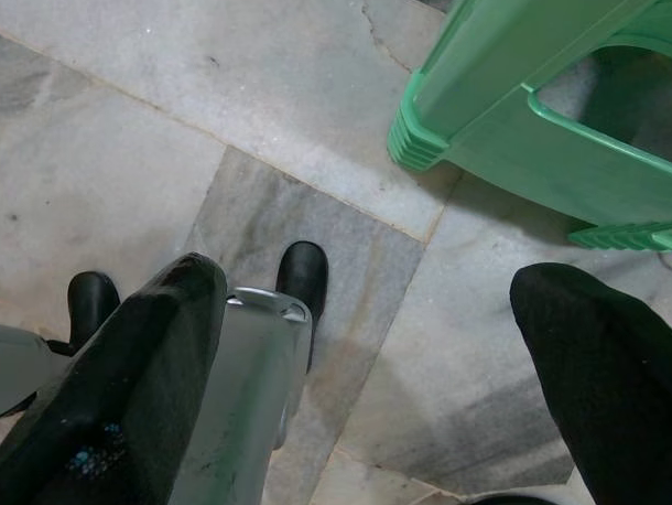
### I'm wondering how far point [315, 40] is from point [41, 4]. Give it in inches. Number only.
16

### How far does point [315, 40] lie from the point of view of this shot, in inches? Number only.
25

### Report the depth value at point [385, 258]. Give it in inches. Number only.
25

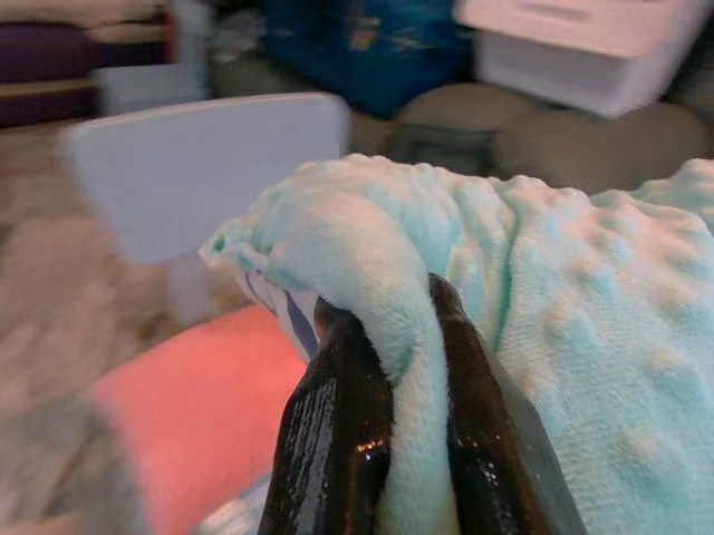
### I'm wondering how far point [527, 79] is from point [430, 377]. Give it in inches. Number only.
41

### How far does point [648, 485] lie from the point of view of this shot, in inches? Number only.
3

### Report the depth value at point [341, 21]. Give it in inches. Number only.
41

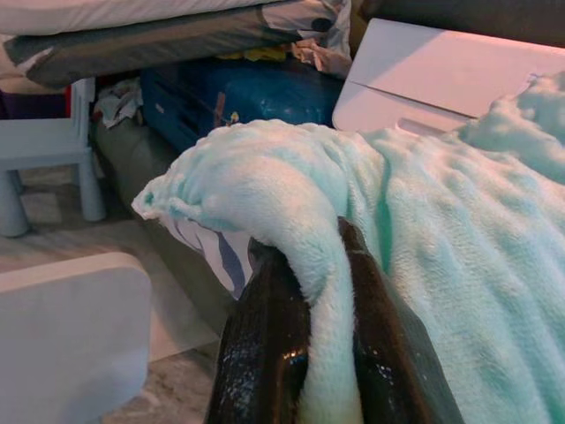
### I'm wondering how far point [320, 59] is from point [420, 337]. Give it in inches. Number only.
36

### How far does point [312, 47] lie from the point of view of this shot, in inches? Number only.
35

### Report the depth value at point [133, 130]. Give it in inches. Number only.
41

